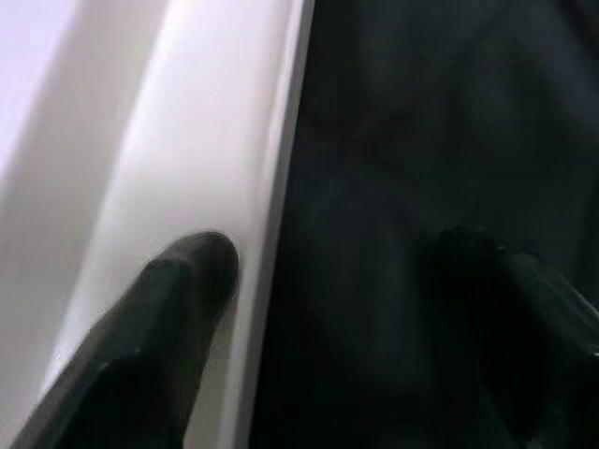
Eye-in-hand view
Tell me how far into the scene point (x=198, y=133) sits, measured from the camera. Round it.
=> 5 inches
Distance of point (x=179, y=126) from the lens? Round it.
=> 5 inches
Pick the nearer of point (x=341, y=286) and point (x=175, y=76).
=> Point (x=341, y=286)
